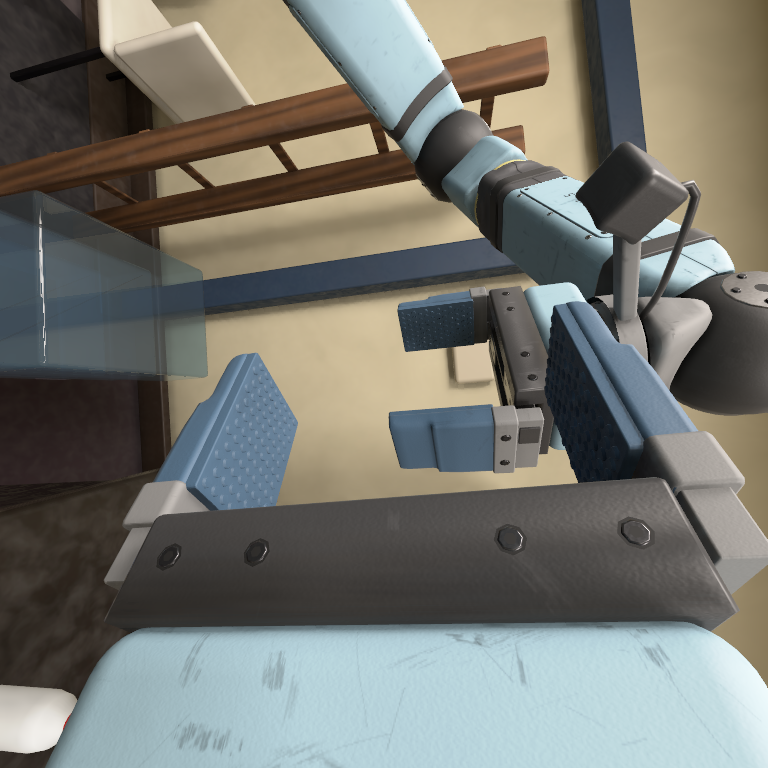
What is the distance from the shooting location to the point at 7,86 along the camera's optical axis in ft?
4.54

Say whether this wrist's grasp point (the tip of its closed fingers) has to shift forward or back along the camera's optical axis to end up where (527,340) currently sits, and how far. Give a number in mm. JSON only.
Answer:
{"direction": "forward", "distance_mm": 69}

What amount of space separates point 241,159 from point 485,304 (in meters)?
2.05

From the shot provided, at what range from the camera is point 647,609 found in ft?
0.16

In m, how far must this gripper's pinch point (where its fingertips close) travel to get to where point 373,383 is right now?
1.56

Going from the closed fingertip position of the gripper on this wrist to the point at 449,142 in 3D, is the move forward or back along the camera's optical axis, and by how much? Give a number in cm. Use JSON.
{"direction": "forward", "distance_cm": 30.5}

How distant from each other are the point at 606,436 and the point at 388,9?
45.8 centimetres

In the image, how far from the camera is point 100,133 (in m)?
1.74

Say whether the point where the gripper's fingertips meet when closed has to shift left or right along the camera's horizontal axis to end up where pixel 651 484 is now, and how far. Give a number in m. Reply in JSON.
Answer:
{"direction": "right", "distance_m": 0.035}

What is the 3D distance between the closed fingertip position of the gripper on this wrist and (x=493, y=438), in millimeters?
73

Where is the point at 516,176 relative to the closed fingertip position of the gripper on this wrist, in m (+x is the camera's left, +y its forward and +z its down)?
(-0.116, 0.217, -0.190)

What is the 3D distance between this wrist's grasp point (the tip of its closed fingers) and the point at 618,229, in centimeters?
9.7

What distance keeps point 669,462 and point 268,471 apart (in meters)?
0.11

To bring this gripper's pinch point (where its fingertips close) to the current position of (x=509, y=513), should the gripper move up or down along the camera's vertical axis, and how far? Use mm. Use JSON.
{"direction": "down", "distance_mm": 25}

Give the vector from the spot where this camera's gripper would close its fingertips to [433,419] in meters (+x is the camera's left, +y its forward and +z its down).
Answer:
(-0.017, 0.050, 0.021)

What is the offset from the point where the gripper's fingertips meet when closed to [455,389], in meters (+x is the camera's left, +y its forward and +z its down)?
(-0.303, 1.490, 0.028)

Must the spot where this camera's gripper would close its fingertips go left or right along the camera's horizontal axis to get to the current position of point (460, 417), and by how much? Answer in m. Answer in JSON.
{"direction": "right", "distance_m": 0.029}

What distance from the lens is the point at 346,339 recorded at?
171.7 centimetres

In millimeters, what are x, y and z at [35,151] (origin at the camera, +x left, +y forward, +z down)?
(1364, 1463, -910)

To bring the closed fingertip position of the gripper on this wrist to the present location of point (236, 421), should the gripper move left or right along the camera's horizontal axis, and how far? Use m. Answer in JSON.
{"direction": "left", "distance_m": 0.050}
